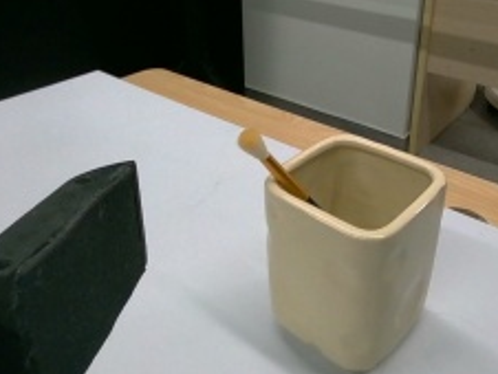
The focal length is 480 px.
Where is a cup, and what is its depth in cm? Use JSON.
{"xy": [349, 245], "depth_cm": 22.2}
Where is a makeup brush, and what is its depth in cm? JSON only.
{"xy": [250, 139], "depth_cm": 23.3}
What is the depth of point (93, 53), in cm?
133.3
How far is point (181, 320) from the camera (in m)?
0.31
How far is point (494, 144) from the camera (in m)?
1.77
